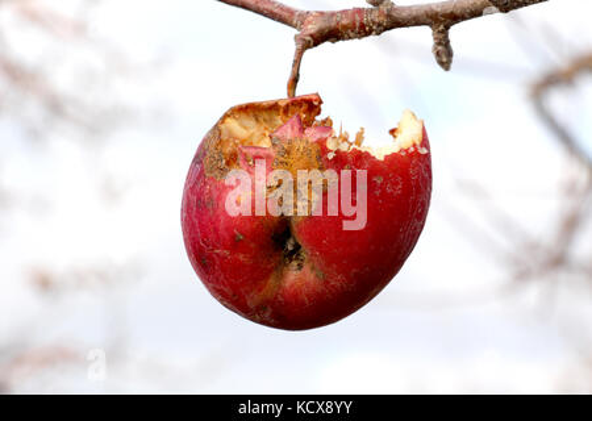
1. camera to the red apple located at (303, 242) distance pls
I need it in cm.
37.8 cm.
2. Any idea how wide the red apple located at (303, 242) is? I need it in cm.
7.3 cm.
